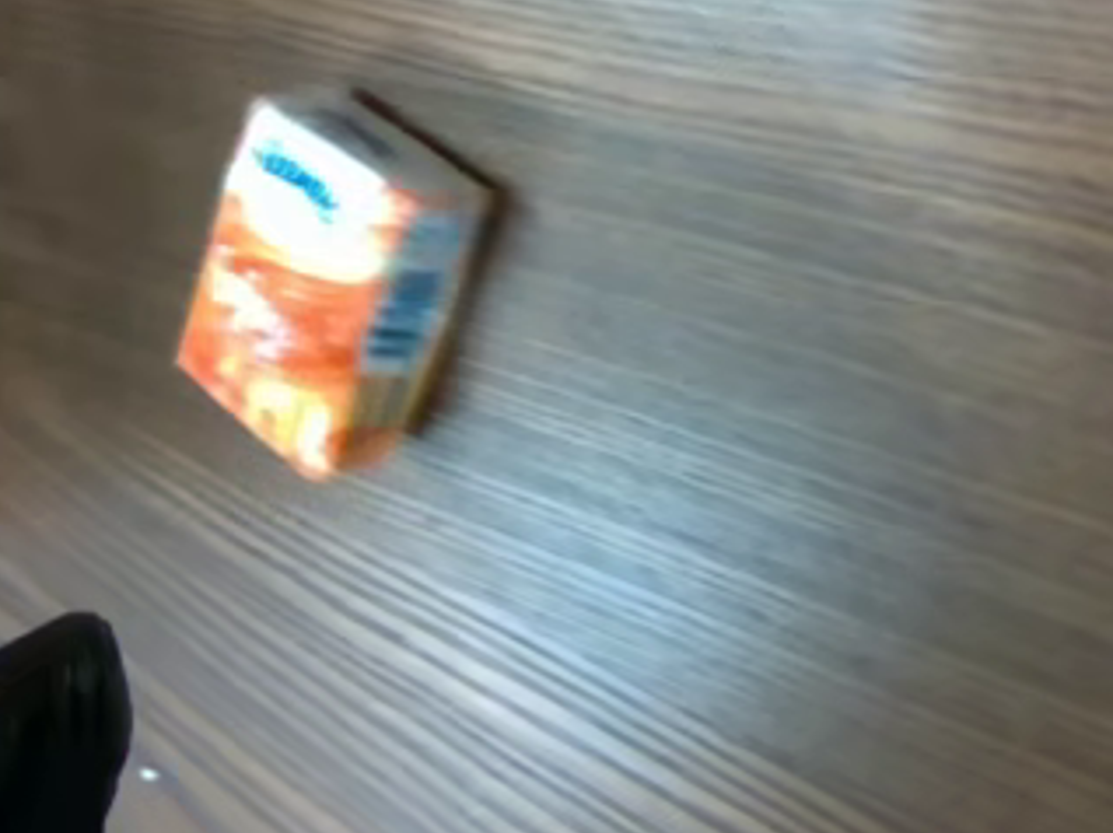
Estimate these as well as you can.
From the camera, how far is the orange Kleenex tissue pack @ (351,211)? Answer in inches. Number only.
8.9
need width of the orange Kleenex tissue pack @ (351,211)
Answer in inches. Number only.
2.2
